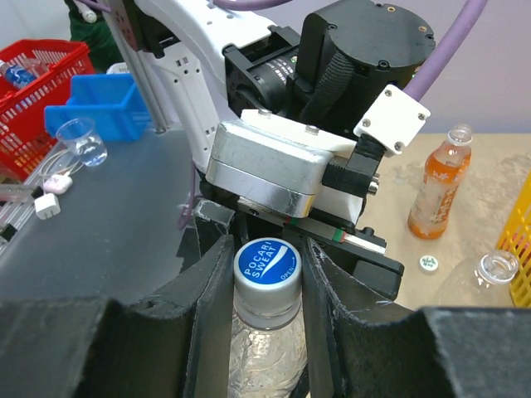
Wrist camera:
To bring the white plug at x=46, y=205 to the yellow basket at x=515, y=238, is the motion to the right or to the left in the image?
right

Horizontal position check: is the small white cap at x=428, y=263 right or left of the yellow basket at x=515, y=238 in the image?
left

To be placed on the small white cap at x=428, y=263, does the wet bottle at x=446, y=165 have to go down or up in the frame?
down

